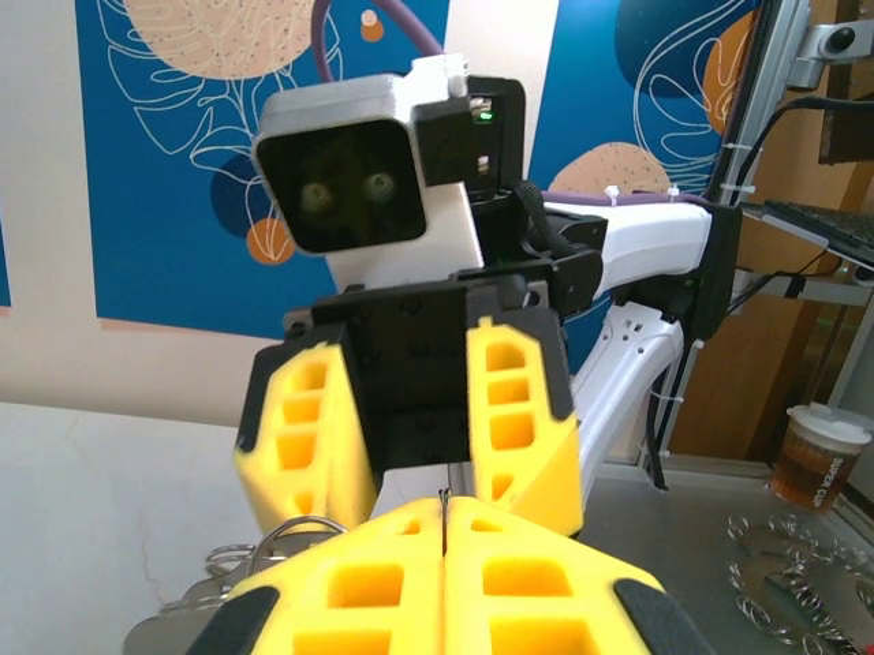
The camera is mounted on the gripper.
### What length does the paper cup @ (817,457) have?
About 13.8 cm

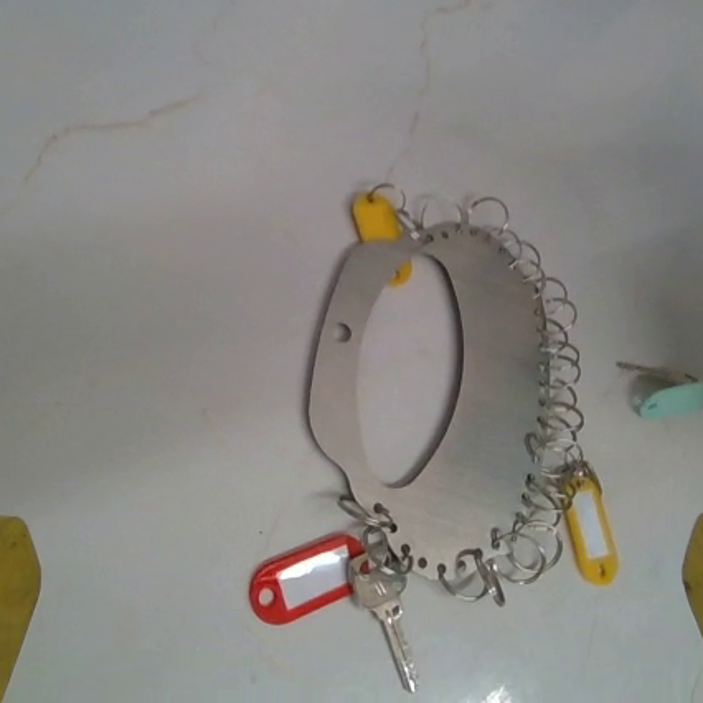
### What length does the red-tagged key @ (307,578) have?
About 4.3 cm

